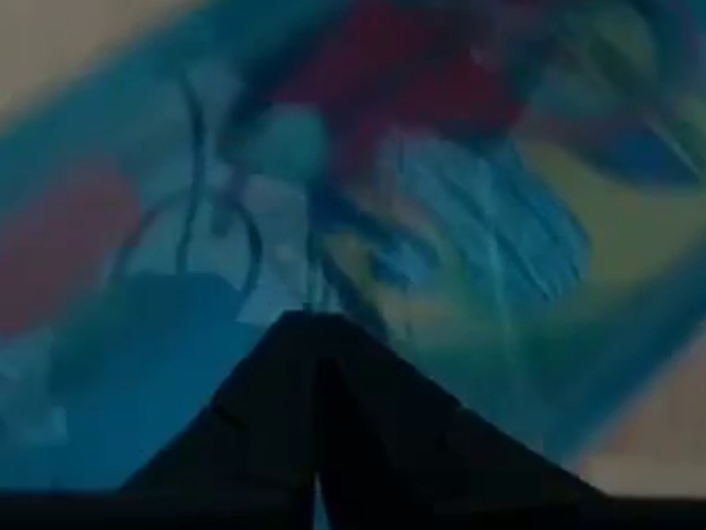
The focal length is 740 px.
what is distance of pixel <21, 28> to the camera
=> 18.9 centimeters or so.
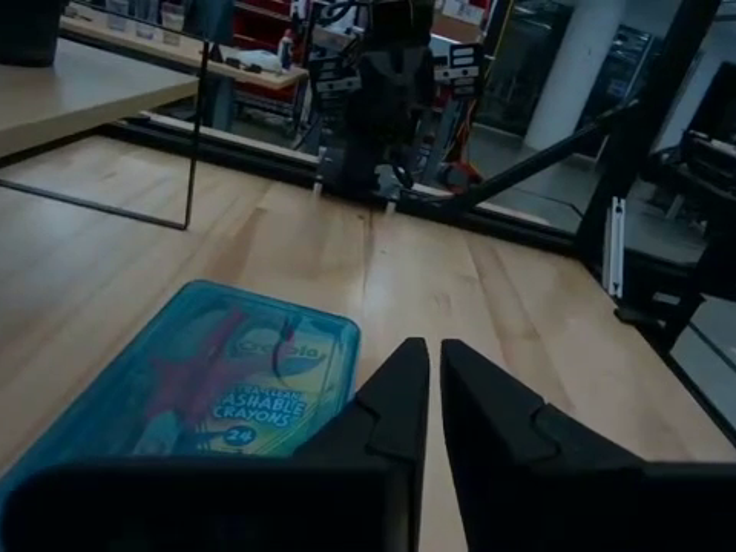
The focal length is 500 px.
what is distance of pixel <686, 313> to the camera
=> 77.2 centimeters or so.
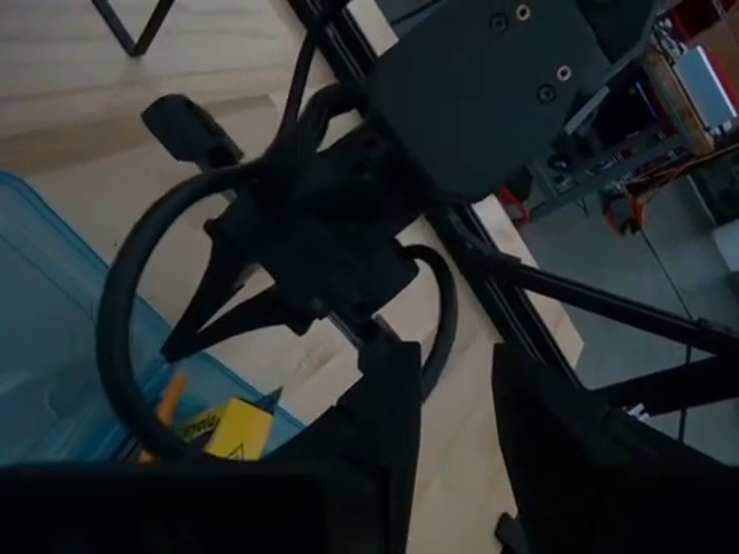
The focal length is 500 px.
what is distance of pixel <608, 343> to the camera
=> 291.7 centimeters or so.
